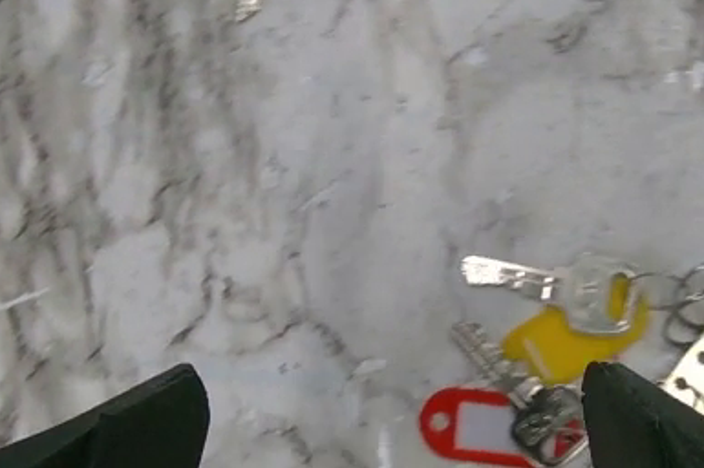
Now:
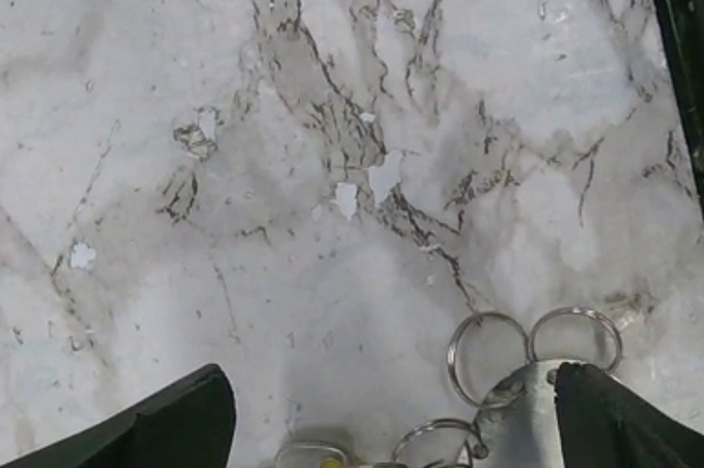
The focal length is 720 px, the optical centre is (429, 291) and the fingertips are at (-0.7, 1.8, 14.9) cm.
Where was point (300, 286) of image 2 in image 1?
[639, 130]
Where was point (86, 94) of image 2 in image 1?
out of view
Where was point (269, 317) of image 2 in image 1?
[606, 147]
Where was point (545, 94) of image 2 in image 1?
out of view
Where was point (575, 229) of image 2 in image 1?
out of view
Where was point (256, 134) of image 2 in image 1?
[644, 5]
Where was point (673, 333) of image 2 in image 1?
out of view
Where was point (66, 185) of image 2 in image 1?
[483, 1]
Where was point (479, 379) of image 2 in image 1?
out of view
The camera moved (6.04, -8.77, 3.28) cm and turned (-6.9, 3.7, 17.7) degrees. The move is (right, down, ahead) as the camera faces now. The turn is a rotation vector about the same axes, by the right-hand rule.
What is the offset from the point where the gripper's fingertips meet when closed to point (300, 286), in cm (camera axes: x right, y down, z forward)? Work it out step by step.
Same point in image 1: (639, 130)
Lens distortion: small
Without the rotation = (639, 130) rotated by (6.9, -3.7, -17.7) degrees = (524, -11)
Shift in y = -11 - 286 = -297 px
Pixels from centre = -11 - 291 = -302 px
Depth = (focal length × move down - pixels from centre × move ahead) / shift = (720 × (-8.77) - (-302) × 3.28) / (-297) = (-6314.4 - (-990.56)) / (-297) = -5323.84 / (-297) = 17.9 cm
Right of the camera = (x - centre x) × depth / focal length = (300 - 429) × 17.9 / 720 = -3.2 cm
Down from the camera = (y - centre y) × depth / focal length = (286 - 291) × 17.9 / 720 = -0.1 cm
From the fingertips = (right, down, depth) - fingertips = (-3.2, -0.1, 17.9) - (-0.7, 1.8, 14.9) = (-2.5, -1.9, 3.0) cm
Would the fingertips close on that exact spot? no
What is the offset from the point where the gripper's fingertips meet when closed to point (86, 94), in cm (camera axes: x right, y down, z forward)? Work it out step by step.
Same point in image 1: out of view, so can't triangulate
Depth by eye ≈ 17.3 cm
Right of the camera = (x - centre x) × depth / focal length = (86 - 429) × 17.3 / 720 = -8.2 cm
Down from the camera = (y - centre y) × depth / focal length = (94 - 291) × 17.3 / 720 = -4.7 cm
From the fingertips = (right, down, depth) - fingertips = (-8.2, -4.7, 17.3) - (-0.7, 1.8, 14.9) = (-7.5, -6.5, 2.4) cm
Would the fingertips close on that exact spot? no
